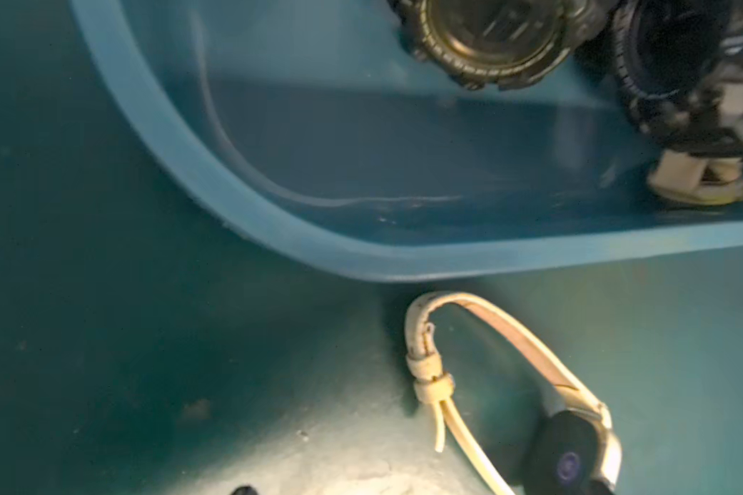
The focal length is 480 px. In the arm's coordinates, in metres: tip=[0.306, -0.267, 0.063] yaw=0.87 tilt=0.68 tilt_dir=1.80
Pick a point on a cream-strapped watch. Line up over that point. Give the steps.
Cream-strapped watch: pixel (557, 461)
Going straight down, the gripper lands at: (345, 399)
Error right in the picture ≈ 0.066 m
Error up in the picture ≈ -0.023 m
Picture right, in the arm's axes = (cos(yaw), sin(yaw)) = (cos(0.87), sin(0.87)) = (0.645, 0.764)
Picture up, in the arm's axes = (-sin(yaw), cos(yaw)) = (-0.764, 0.645)
Move = error right × picture right + error up × picture up = 0.066 × (0.645, 0.764) + (-0.023) × (-0.764, 0.645) = (0.060, 0.036) m
Goal = tip + move = (0.306, -0.267) + (0.060, 0.036) = (0.366, -0.231) m
Distance to move = √(0.060² + 0.036²) = 0.070 m
Lined up before the move (within 0.02 m)? 0.070 ≥ 0.02, so no
